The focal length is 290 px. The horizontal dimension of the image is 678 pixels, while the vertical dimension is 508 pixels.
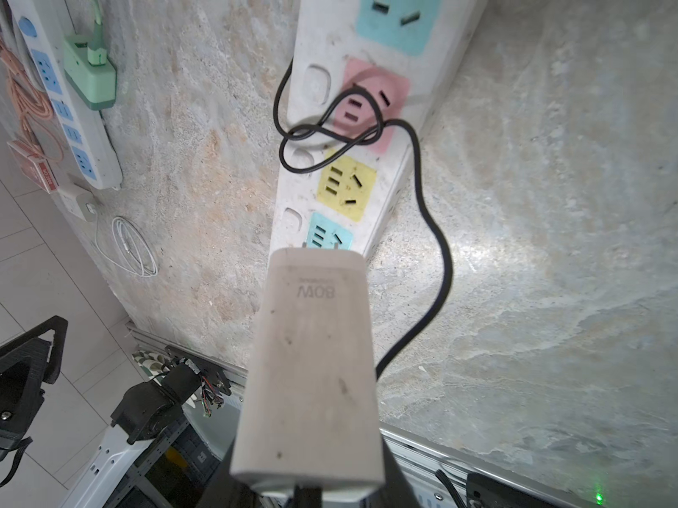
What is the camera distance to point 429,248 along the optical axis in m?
0.211

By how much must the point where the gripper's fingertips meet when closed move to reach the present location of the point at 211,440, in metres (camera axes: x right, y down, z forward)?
(-0.368, 0.457, 0.691)

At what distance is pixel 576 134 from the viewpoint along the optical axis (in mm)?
149

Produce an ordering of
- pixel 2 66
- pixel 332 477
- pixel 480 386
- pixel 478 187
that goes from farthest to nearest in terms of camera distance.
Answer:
pixel 2 66 → pixel 480 386 → pixel 478 187 → pixel 332 477

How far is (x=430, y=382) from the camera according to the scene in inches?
10.71

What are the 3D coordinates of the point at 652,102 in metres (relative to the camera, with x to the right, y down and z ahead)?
(0.128, -0.058, 0.135)

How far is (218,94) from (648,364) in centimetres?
33.7

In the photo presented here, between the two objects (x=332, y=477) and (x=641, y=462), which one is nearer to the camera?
(x=332, y=477)

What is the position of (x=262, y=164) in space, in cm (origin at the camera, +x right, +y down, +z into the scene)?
(-6.8, -7.1, 24.6)

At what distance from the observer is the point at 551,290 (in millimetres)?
185

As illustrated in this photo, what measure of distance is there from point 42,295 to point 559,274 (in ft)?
2.990

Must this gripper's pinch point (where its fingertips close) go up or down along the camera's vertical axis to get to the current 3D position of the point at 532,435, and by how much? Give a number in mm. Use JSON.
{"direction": "down", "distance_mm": 84}

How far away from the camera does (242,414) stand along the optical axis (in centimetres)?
6.8

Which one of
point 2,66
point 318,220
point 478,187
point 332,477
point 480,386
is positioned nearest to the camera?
point 332,477

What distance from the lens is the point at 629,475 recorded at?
0.218 m

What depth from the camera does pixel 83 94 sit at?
0.278 m

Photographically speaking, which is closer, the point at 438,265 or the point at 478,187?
the point at 478,187

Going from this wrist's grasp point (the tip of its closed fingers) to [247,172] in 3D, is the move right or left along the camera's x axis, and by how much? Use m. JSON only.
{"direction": "left", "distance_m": 0.077}

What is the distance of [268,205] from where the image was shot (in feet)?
0.871

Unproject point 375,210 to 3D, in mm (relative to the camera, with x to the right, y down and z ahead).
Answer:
(21, -24, 181)

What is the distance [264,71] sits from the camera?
0.676ft

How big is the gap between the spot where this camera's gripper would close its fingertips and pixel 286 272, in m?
0.051

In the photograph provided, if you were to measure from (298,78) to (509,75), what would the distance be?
10.6 centimetres

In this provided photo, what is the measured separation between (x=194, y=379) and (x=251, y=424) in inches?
22.76

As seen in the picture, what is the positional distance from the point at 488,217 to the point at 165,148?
0.313 m

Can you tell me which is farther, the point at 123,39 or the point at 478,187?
the point at 123,39

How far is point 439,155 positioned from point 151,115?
28.6 centimetres
